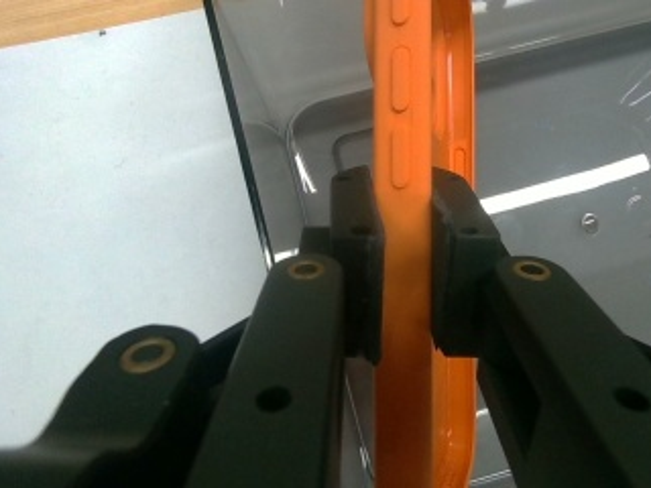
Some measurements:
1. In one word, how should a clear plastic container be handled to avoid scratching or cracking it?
gently
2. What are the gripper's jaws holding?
an orange phone case
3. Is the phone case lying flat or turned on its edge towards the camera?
turned on its edge
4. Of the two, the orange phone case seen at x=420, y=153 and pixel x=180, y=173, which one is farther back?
pixel x=180, y=173
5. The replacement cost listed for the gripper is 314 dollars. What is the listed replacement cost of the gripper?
314 dollars
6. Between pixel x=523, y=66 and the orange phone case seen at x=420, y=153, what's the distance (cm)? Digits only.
13
